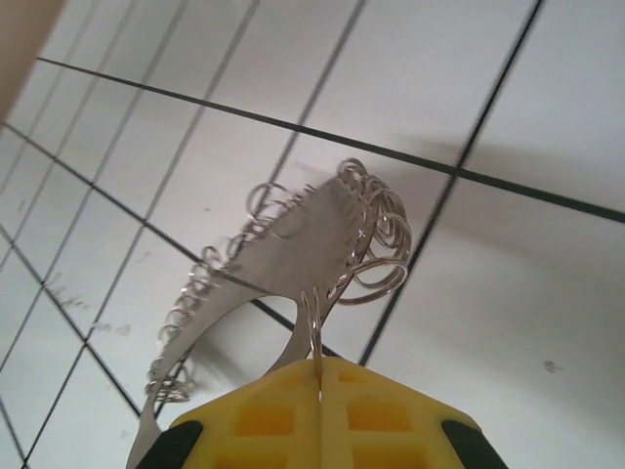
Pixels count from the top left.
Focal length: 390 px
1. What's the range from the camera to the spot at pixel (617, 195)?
5.4 in.
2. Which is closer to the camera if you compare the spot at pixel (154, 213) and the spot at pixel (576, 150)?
The spot at pixel (576, 150).
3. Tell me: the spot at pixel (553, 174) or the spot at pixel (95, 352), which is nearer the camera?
The spot at pixel (553, 174).
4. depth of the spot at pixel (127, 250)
11.4 in.
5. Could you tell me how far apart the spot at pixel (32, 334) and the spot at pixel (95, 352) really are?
4.0 in.
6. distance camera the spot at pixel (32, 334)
13.0 in.
